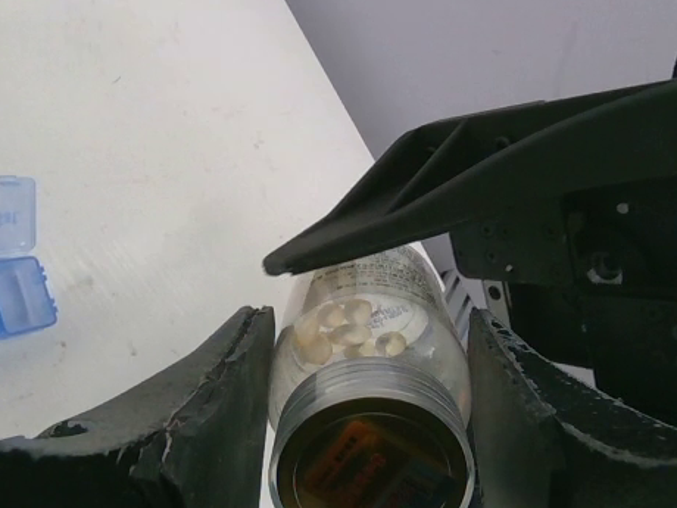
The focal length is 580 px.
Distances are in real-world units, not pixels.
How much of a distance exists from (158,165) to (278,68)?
21.4 centimetres

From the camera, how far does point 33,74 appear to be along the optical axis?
369 millimetres

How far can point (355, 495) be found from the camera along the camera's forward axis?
10.9cm

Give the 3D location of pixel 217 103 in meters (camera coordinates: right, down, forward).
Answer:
(-0.102, -0.127, 0.495)

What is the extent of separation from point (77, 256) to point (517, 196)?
28.6cm

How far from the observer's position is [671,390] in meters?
0.17

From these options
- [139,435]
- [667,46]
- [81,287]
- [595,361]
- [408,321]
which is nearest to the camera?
[139,435]

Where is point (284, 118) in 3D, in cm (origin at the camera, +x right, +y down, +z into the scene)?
(-5.1, -13.1, 56.4)

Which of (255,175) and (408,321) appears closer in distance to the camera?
(408,321)

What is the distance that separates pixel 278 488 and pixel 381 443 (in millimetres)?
21

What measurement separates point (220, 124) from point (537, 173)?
0.38 meters

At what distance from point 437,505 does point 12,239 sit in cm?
27.6

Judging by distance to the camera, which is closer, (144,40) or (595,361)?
(595,361)

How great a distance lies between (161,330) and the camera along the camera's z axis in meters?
0.38

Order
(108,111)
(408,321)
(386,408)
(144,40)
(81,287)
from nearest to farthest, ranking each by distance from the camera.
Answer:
1. (386,408)
2. (408,321)
3. (81,287)
4. (108,111)
5. (144,40)

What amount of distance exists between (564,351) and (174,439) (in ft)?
0.58

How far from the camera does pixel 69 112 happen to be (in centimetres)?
38.0

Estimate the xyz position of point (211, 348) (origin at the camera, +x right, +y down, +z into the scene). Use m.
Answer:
(-0.024, 0.018, 0.111)

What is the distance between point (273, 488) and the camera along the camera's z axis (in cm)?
10.9

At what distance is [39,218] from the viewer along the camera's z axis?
0.34m

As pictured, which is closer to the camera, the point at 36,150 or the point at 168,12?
the point at 36,150

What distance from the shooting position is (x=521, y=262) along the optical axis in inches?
7.67

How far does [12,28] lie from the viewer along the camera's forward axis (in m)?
0.37
